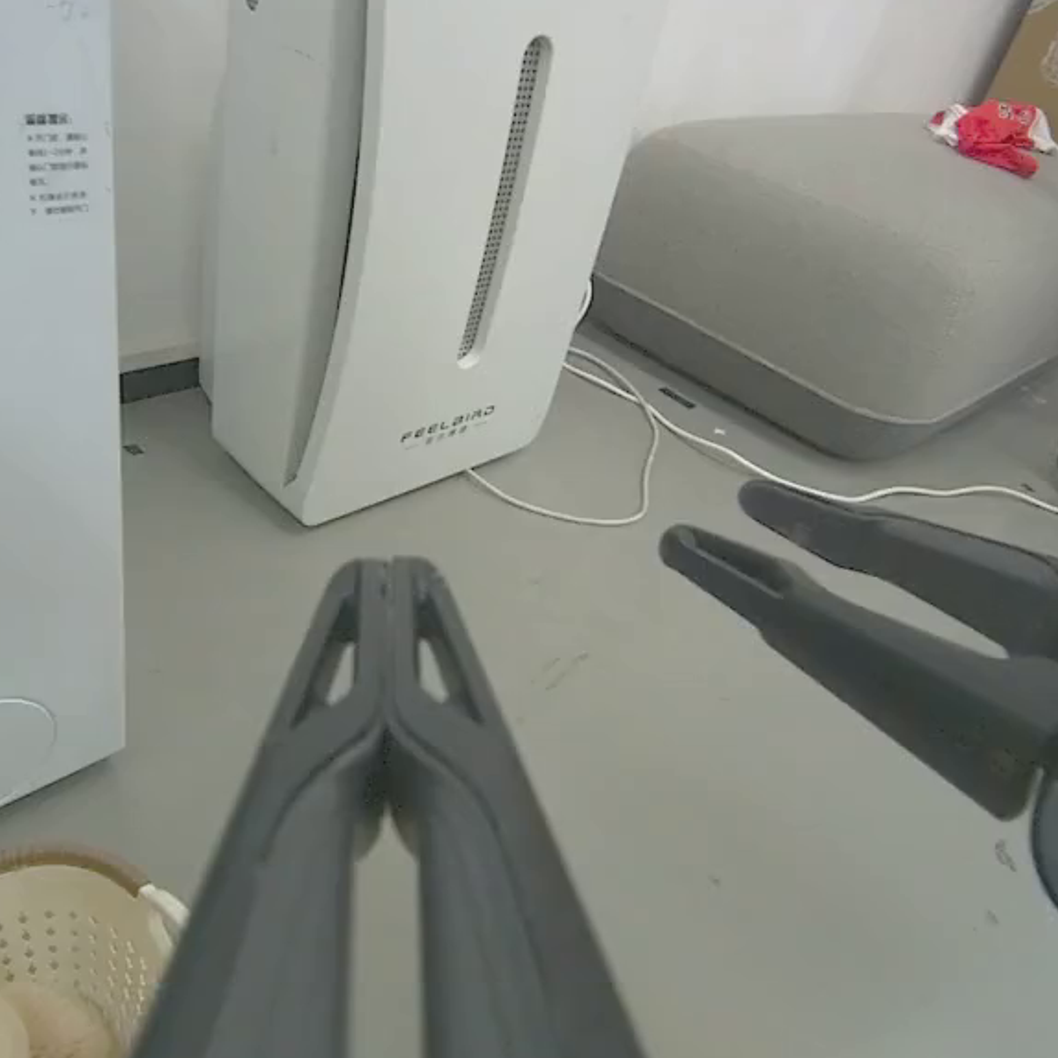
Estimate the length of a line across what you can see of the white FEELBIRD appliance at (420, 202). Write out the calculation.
True span ≈ 39.5 cm
Edge pixels: (217, 187), (606, 216)
Apparent span = √((606 − 217)² + (216 − 187)²) = 390 px
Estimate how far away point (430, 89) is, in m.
0.72
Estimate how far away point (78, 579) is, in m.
0.58
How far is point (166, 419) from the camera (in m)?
1.11
